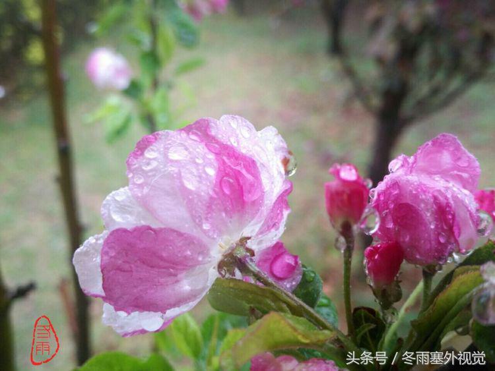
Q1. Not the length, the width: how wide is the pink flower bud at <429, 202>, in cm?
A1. Maybe 1.9 cm.

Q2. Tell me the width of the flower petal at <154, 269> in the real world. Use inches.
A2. The flower petal at <154, 269>: about 0.5 in.

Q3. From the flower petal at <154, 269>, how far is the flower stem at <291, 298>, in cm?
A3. Close to 2.3 cm.

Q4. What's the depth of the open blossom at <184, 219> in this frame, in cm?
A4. It's roughly 12.5 cm from the lens.

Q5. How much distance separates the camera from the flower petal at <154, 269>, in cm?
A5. The depth is 12.4 cm.

